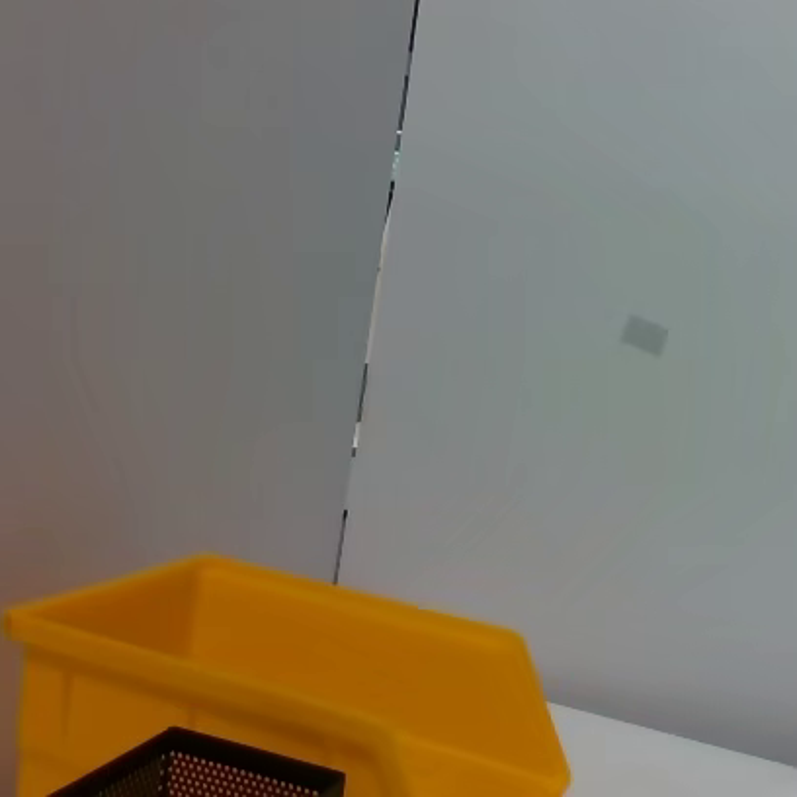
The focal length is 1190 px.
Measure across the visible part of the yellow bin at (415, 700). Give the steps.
Actual size ≈ 22.2 cm
Edge pixels: (24, 676), (536, 676)
Size in the image = 536 - 24 = 512 px
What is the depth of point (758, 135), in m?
0.806
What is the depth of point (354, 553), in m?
0.868
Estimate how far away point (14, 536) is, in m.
0.553
